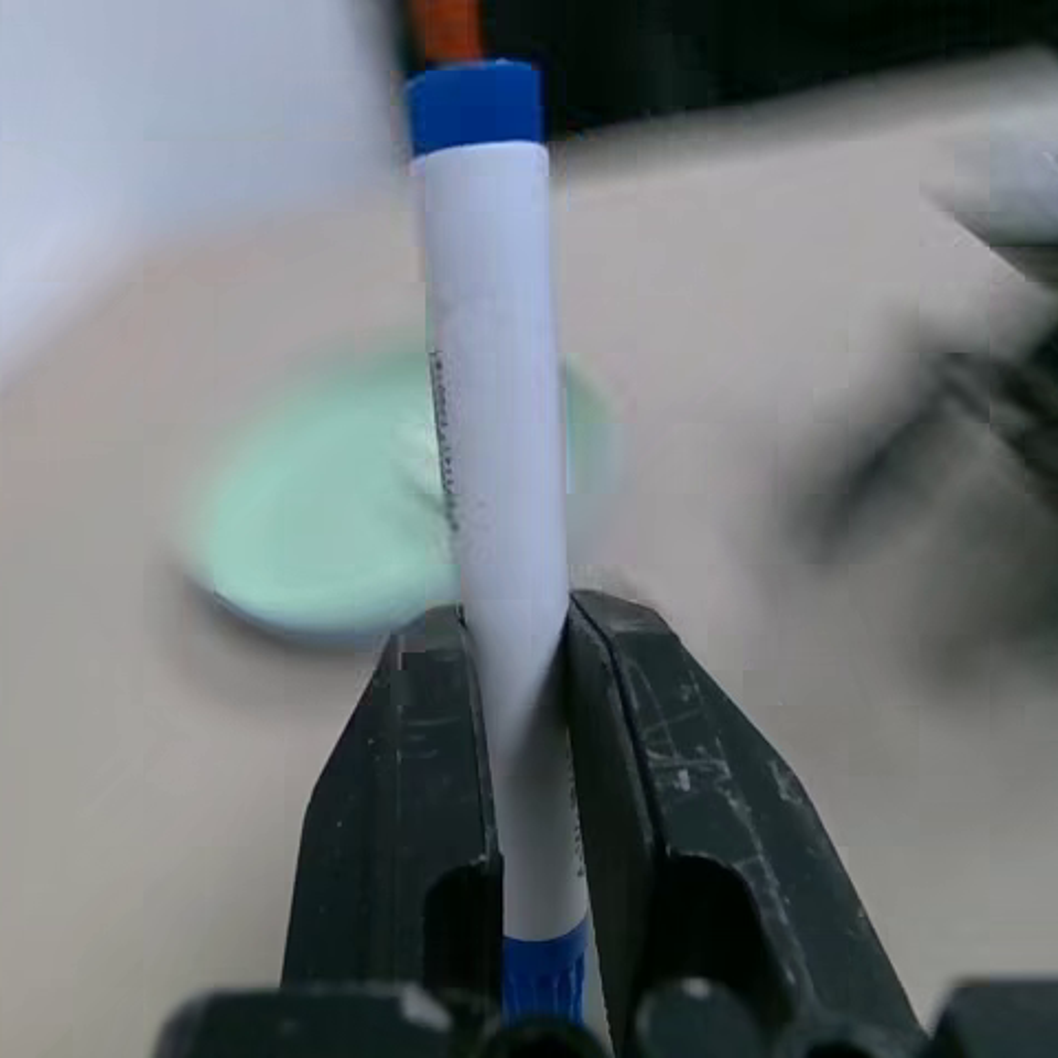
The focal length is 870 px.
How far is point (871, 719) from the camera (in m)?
0.251
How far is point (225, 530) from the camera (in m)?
0.374
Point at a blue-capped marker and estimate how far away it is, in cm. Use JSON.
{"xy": [477, 115], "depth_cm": 8.2}
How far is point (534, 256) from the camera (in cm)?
8.7
